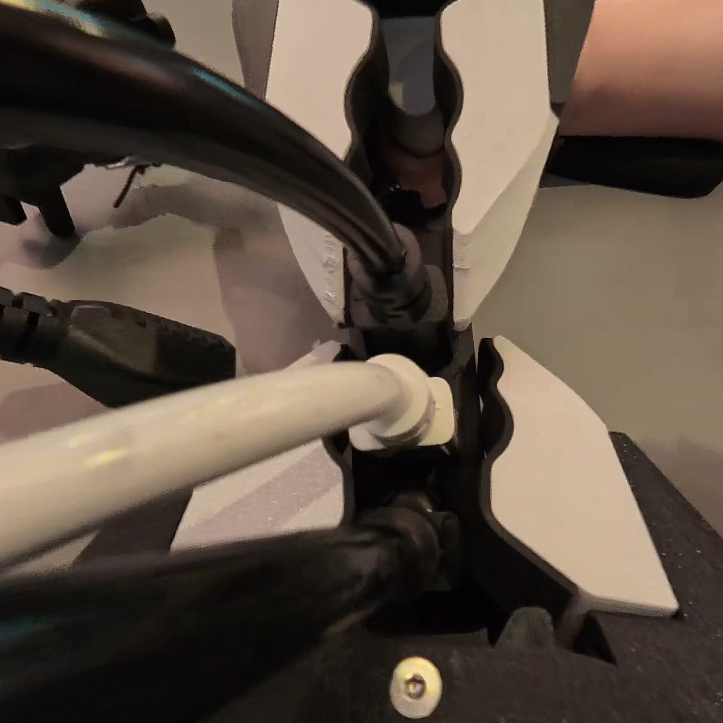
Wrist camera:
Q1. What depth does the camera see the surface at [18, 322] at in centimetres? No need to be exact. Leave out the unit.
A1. 12

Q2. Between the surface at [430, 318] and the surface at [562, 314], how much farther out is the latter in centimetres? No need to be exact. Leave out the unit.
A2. 11

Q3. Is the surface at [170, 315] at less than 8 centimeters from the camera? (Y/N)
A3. N

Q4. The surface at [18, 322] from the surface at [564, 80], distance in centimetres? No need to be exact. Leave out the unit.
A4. 15

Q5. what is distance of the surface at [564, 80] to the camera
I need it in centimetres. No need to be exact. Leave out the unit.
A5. 10

